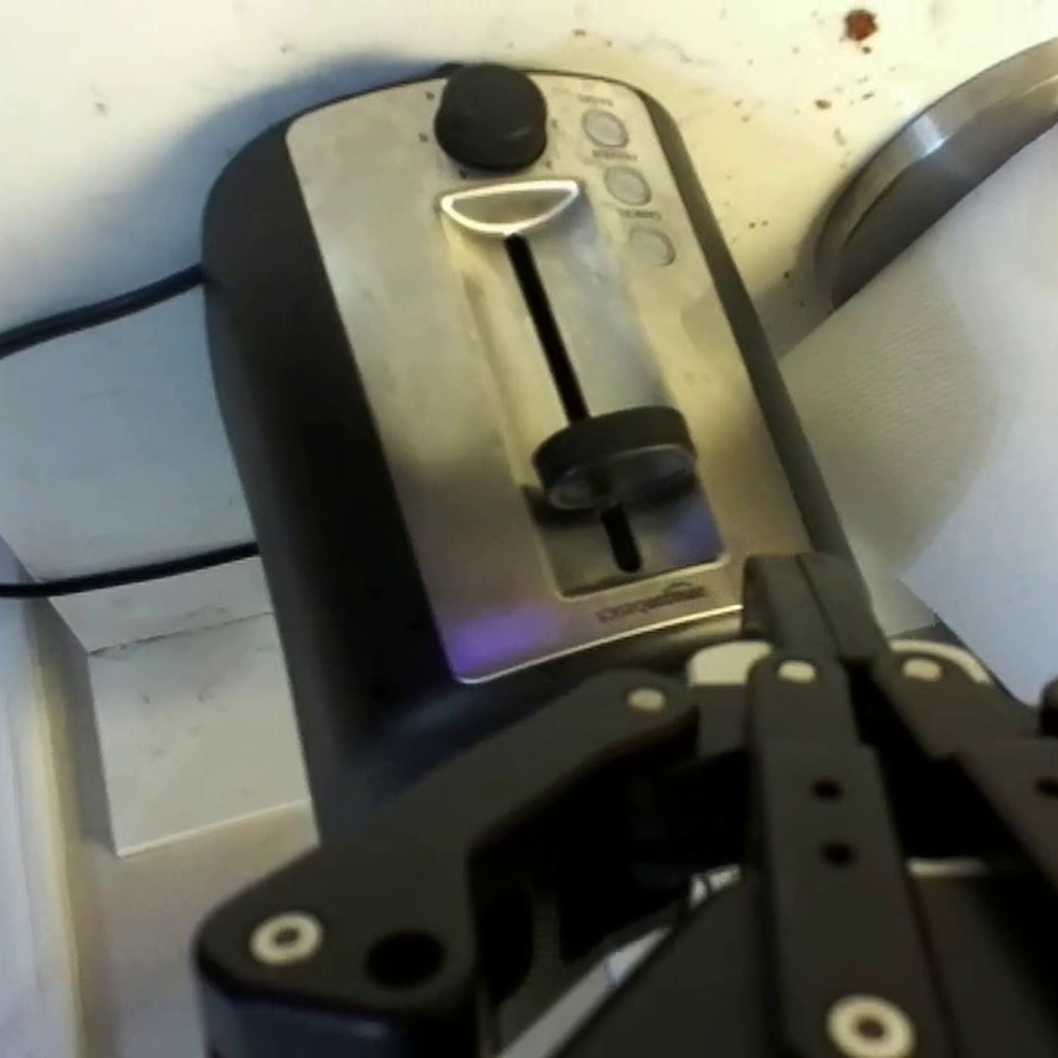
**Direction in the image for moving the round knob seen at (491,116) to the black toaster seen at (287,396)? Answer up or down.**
down

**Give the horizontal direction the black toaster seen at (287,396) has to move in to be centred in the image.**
right

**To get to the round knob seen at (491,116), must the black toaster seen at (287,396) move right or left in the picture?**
right

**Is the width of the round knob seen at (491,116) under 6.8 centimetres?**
yes

